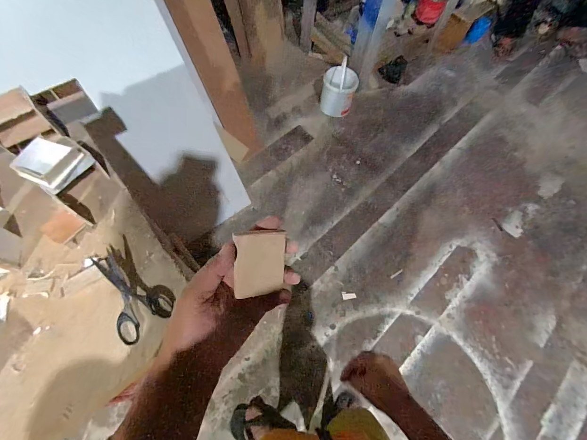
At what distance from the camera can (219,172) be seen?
3.947ft

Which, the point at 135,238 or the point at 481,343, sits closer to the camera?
the point at 135,238

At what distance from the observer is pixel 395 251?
130.5cm

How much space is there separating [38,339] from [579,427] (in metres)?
1.668

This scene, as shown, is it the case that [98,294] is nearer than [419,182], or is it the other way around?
[98,294]

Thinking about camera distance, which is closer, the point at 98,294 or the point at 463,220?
the point at 98,294

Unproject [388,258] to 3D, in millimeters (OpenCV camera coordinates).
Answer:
(429, 173, 1293)

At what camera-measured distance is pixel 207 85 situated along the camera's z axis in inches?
50.25

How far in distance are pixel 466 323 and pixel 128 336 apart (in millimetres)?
1261

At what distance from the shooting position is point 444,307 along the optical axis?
120.4cm

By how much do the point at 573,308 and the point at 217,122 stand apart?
176.7 cm

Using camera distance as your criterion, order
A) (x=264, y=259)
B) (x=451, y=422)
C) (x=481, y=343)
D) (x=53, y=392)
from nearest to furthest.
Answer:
1. (x=264, y=259)
2. (x=53, y=392)
3. (x=451, y=422)
4. (x=481, y=343)

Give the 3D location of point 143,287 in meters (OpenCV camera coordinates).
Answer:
(-0.241, 0.108, 0.462)

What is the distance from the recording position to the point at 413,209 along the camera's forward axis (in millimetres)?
1389

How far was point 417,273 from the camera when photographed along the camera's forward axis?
1.257m

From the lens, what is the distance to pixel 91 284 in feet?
1.484

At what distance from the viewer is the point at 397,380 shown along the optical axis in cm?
42.7

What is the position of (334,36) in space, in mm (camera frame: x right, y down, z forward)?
(224, -1002, 1567)

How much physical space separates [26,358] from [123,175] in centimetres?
73.6

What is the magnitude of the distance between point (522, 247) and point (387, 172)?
2.287 feet

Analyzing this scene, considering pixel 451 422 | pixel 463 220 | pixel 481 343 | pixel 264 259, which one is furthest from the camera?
pixel 463 220

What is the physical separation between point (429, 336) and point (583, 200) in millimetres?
1204

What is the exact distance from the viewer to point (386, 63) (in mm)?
1421
